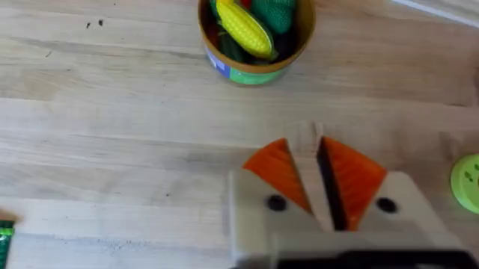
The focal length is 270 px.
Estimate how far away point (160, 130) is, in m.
0.391
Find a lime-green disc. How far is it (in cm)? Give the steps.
Location: (465, 174)
Opposite edges: (464, 157), (464, 206)
Apparent size = 206 - 157 = 49 px
Real size ≈ 7.0 cm
Distance from the camera = focal length · real size / apparent size = 270 · 7.0 / 49 = 38.6 cm
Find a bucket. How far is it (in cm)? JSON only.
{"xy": [242, 73], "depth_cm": 33.9}
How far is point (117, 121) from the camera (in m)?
0.391
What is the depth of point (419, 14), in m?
0.439
